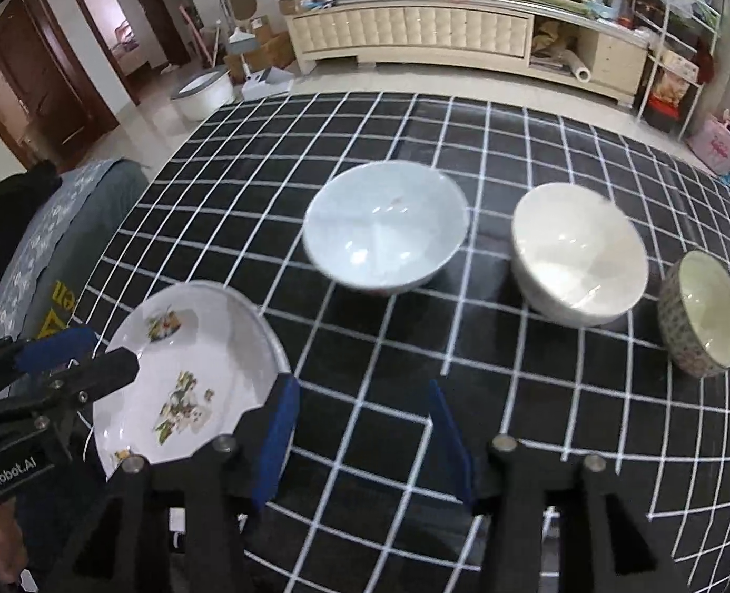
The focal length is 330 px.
Find the depth of pixel (358, 375). (in inches)
8.8 inches
How big is the depth gap between pixel (153, 89) and the pale blue bowl at (386, 225), in inches?
70.5 inches
What's the length of the vector from pixel (222, 273) to the pale blue bowl at (386, 225), in inches?
6.3 inches
Need the closer of the white bowl at (578, 251) and pixel (100, 168) to the camera.
the white bowl at (578, 251)
What's the z-distance of pixel (222, 273) from the camera, in inches?
11.2 inches
How far apart are the white bowl at (578, 251) and pixel (358, 375) in real space, point to point, in inches?
8.0 inches
What depth does the camera see pixel (170, 435) at, in inches?
7.7 inches
